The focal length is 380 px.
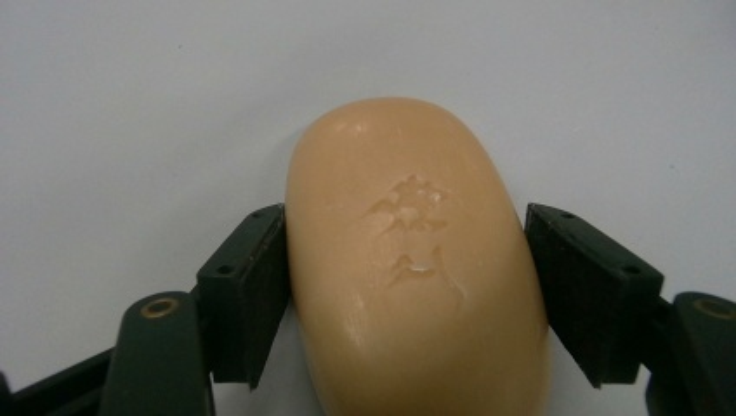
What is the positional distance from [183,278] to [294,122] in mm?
59

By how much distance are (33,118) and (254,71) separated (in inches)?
2.94

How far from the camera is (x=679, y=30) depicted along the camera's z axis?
0.462ft

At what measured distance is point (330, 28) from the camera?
14.0 centimetres

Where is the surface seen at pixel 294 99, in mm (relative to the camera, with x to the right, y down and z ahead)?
(-25, -37, 129)

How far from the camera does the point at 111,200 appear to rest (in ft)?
0.38

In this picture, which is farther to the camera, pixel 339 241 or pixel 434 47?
pixel 434 47

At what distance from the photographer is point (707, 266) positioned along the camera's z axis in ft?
0.35

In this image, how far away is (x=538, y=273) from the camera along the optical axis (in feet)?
0.29

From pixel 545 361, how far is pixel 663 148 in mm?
89

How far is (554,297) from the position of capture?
0.272 ft

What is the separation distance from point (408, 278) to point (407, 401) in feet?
0.07

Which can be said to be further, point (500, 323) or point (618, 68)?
point (618, 68)

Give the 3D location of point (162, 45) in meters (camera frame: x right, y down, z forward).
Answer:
(-0.076, -0.060, 0.137)

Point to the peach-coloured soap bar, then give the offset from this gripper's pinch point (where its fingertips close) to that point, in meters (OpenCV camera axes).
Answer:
(417, 260), offset (0.000, 0.003, -0.038)

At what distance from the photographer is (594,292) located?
71 mm

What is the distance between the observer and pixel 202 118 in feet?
0.41

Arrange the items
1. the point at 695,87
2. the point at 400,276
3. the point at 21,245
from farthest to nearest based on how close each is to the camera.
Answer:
the point at 695,87, the point at 21,245, the point at 400,276
